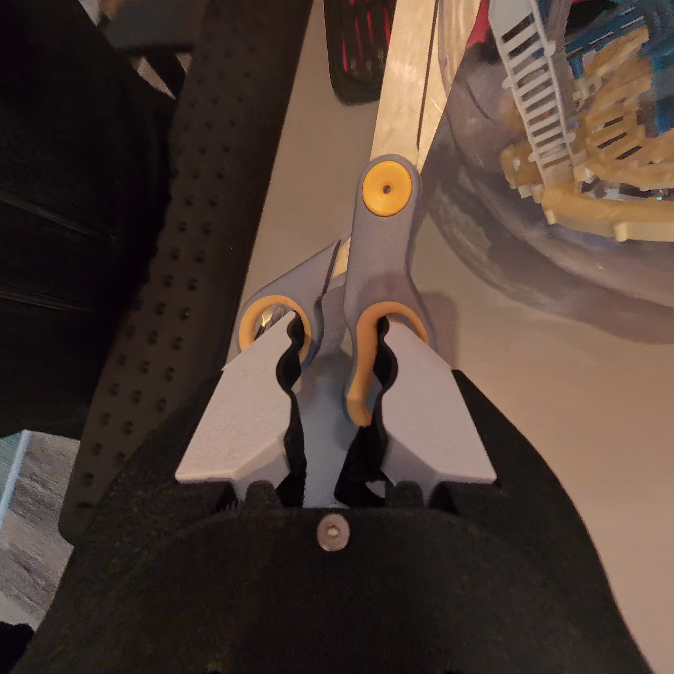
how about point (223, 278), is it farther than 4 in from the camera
yes
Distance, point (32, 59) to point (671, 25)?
~260 mm
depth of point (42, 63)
~151 mm
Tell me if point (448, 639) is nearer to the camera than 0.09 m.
yes
